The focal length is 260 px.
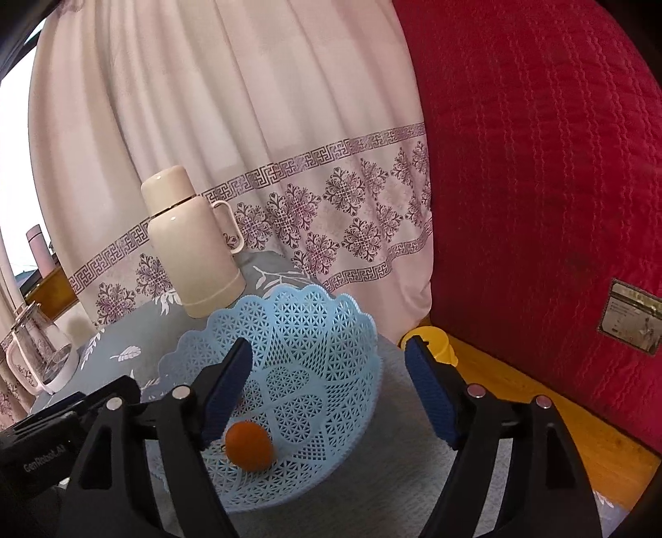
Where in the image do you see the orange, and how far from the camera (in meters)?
(248,446), 0.134 meters

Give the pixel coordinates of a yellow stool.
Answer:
(430, 339)

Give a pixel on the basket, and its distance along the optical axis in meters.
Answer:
(298, 331), 0.250 meters

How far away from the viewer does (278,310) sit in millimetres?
261

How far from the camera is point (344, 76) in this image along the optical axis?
620 mm

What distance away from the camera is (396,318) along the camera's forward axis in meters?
0.967

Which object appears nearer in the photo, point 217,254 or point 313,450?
point 313,450

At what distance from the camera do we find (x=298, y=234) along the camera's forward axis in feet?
2.062

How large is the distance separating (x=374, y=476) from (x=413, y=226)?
2.827ft

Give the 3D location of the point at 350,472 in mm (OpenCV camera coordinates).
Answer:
(14, 127, 125)

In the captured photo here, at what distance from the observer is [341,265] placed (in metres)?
0.820

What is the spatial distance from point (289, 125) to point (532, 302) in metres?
0.945

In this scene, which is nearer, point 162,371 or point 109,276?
point 162,371

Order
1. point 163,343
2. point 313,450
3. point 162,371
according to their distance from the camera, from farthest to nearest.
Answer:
point 163,343
point 162,371
point 313,450

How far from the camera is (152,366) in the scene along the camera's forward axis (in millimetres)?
283

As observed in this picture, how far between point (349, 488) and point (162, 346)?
13.61 inches

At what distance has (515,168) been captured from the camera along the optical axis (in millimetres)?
575

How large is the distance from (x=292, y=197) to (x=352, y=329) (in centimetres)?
58.4

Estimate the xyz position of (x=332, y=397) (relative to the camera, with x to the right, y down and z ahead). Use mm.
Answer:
(3, 101, 189)

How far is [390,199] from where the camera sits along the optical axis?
2.693 ft
